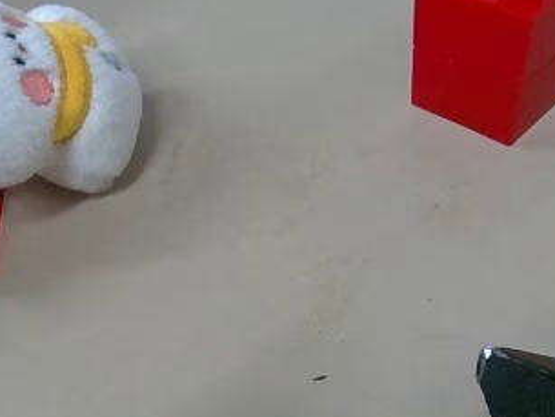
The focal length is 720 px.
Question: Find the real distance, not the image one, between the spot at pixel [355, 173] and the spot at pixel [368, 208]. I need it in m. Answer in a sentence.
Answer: The distance of the spot at pixel [355, 173] from the spot at pixel [368, 208] is about 0.013 metres.

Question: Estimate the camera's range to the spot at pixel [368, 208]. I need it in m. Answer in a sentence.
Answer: In camera coordinates, the spot at pixel [368, 208] has a depth of 0.187 metres.

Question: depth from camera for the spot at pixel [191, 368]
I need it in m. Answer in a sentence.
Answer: The spot at pixel [191, 368] has a depth from the camera of 0.160 metres.

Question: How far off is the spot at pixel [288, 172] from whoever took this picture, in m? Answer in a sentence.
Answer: The spot at pixel [288, 172] appears at a camera distance of 0.200 metres.

